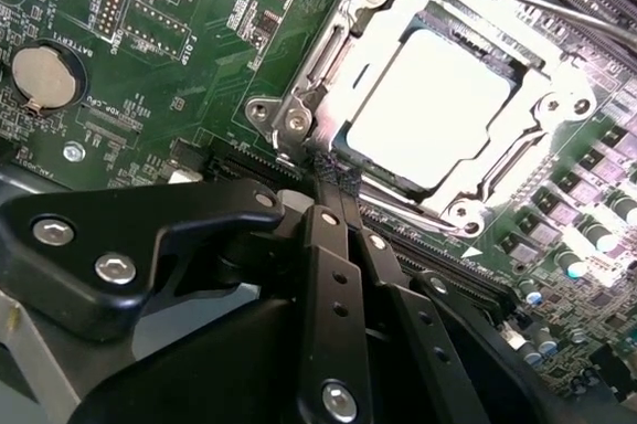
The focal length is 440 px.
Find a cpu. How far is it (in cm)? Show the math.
Position in the image: (428, 103)
Edges: (391, 170), (471, 54)
Apparent size = √((471 − 391)² + (170 − 54)²) = 141 px
Physical size ≈ 4.3 cm
Distance from the camera = focal length × physical size / apparent size = 440 × 4.3 / 141 = 13.4 cm
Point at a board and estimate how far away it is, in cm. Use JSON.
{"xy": [184, 42], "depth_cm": 13.9}
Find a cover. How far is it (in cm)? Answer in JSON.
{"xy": [397, 19], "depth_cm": 12.8}
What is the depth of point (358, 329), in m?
0.079
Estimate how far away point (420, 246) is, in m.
0.175
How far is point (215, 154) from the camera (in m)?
0.148
